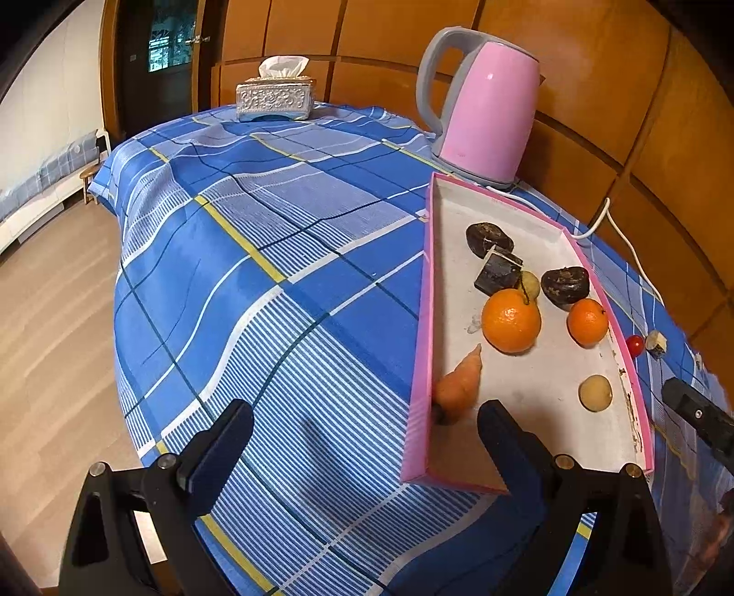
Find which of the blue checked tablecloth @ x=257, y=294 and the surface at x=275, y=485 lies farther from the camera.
the blue checked tablecloth @ x=257, y=294
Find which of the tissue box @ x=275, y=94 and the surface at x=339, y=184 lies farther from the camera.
the tissue box @ x=275, y=94
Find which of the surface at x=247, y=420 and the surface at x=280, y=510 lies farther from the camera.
the surface at x=280, y=510
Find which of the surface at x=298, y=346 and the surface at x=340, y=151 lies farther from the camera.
the surface at x=340, y=151
